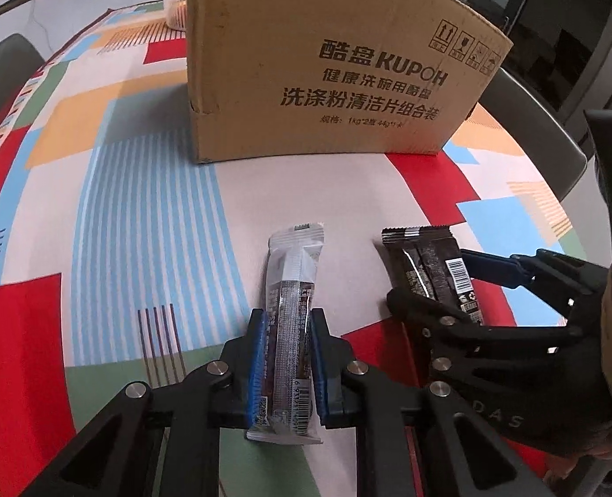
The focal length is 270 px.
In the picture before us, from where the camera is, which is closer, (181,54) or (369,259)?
(369,259)

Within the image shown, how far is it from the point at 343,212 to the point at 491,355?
0.124 metres

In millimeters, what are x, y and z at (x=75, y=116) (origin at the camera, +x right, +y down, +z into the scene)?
(-227, -134, 172)

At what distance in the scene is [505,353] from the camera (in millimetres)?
82

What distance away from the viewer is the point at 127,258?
126mm

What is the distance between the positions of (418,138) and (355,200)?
9.7 cm

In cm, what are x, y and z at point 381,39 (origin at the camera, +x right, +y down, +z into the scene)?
(4.6, -11.9, 11.6)

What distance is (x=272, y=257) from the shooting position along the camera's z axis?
14.2cm

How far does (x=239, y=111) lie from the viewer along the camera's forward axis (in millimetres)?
140

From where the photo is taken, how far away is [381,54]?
127 millimetres

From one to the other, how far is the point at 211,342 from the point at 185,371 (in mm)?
19

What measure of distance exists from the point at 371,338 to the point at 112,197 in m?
0.180

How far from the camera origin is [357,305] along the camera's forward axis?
0.145 m

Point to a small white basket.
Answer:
(175,6)

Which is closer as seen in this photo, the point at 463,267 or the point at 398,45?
the point at 398,45

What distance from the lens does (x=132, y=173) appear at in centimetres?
15.5

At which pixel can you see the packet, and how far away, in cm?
(431, 266), 15.3 cm

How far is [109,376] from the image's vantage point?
94mm

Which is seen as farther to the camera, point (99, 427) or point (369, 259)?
point (369, 259)
